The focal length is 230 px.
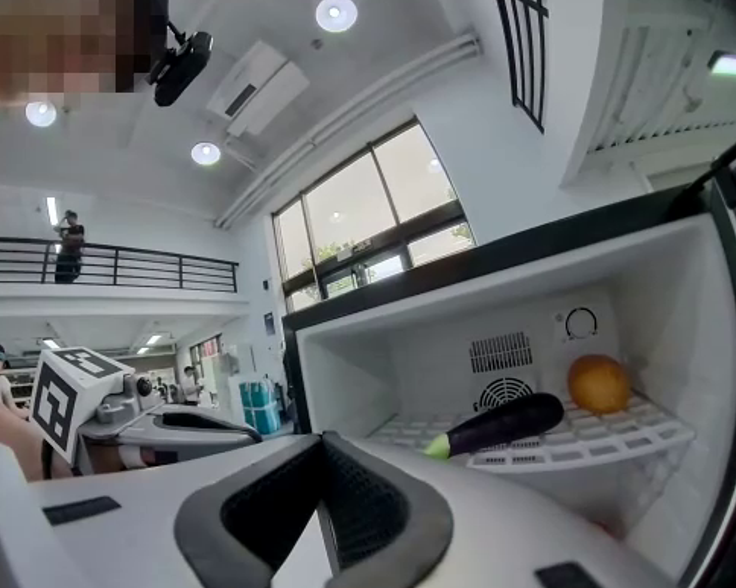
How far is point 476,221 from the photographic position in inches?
109.38

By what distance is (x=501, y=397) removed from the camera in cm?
29.9

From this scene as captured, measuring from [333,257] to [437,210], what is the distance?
181.8 cm

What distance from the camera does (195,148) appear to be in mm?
2955

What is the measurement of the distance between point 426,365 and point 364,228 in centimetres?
358.8

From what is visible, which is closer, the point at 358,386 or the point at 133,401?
the point at 133,401

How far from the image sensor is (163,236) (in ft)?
11.034

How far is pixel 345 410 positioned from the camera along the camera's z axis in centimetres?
26.3

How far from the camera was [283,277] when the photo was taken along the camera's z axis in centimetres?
449.5

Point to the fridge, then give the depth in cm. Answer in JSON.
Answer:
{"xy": [446, 345], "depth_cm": 36.0}

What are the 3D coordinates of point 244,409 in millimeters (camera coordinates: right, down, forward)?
(-1994, 1898, 3118)

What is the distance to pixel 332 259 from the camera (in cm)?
397.4

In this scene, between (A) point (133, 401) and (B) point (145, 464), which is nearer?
(B) point (145, 464)

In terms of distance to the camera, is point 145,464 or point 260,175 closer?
point 145,464

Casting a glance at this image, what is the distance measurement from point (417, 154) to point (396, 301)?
13.269ft

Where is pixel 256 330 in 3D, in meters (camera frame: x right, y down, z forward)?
(-2.317, 0.742, 4.367)

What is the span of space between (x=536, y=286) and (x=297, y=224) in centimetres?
478.3

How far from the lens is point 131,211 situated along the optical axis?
282.9cm
